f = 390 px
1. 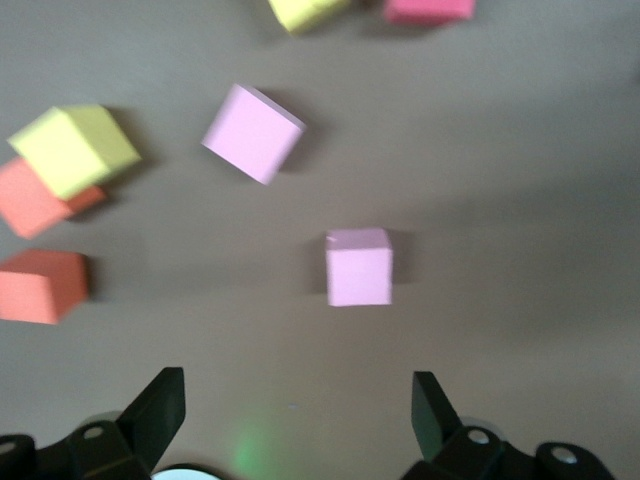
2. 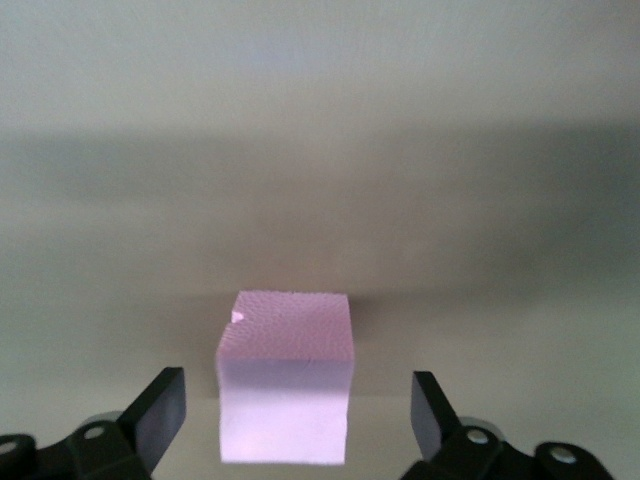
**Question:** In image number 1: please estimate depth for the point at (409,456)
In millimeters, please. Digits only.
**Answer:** 554

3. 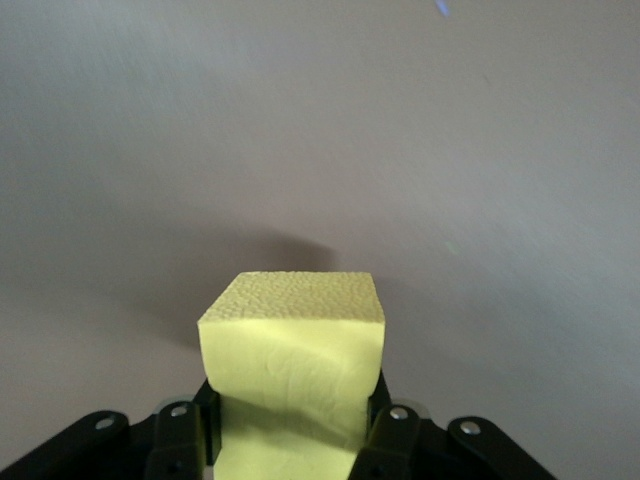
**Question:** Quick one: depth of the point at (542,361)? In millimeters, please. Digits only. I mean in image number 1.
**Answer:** 486

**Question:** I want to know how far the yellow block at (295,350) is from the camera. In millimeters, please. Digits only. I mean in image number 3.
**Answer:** 124

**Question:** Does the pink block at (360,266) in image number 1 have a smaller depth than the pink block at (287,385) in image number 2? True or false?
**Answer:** False.

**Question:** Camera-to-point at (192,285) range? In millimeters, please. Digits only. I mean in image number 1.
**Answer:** 459

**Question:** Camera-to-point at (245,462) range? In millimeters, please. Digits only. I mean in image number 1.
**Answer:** 567

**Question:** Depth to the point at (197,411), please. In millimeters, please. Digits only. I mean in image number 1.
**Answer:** 533

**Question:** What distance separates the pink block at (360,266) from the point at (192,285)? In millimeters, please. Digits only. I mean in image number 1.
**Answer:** 210

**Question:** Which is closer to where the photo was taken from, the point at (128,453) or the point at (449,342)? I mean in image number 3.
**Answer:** point at (128,453)

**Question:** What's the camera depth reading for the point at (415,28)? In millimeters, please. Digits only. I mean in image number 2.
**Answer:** 162

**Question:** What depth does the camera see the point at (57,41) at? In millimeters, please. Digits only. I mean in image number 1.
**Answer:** 366

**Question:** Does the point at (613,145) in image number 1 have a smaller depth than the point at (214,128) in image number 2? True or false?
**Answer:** False.

